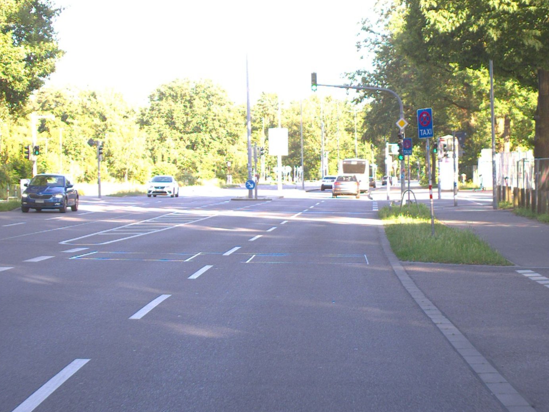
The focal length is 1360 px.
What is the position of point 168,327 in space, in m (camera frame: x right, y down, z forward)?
(-1.06, 1.20, 13.60)

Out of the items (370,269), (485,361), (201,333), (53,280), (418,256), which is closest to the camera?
(485,361)

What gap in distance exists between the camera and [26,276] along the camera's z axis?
64.2 ft

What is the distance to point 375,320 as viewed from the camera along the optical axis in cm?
1456

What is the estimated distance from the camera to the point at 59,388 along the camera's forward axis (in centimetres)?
968

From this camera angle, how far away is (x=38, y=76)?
57214 millimetres

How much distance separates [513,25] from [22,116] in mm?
27195

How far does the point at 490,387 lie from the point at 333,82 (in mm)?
50556

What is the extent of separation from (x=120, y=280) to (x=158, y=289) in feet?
4.67

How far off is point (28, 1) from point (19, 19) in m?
2.35

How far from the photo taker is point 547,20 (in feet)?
142

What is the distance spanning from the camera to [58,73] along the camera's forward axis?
2312 inches

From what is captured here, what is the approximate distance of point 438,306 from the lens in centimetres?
1603

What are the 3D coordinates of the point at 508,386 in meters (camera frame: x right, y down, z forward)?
(1.73, 1.33, 10.02)

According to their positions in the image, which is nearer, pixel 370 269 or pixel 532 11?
pixel 370 269

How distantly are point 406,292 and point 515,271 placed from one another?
4132 mm

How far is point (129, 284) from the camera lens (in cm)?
1871

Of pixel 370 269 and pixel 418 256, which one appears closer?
pixel 370 269

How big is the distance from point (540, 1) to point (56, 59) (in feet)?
87.8

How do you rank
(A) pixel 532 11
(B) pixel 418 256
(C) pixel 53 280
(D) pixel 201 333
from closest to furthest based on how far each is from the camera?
(D) pixel 201 333
(C) pixel 53 280
(B) pixel 418 256
(A) pixel 532 11

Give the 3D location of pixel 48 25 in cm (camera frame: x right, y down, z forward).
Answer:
(-985, -780, 5904)

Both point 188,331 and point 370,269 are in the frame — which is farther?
point 370,269

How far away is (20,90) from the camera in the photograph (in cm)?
6465
